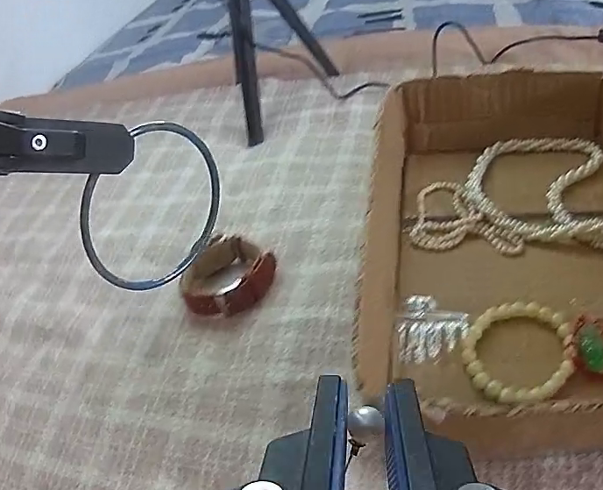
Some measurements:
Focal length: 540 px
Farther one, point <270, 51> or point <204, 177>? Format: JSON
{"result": "point <270, 51>"}
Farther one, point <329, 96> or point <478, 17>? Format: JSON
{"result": "point <478, 17>"}
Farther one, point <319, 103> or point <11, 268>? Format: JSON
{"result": "point <319, 103>"}
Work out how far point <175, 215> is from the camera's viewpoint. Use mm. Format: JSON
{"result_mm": 428}
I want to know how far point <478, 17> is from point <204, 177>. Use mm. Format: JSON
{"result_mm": 442}
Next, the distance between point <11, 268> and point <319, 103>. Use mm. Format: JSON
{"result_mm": 326}
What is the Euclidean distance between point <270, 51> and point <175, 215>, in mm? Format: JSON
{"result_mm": 309}
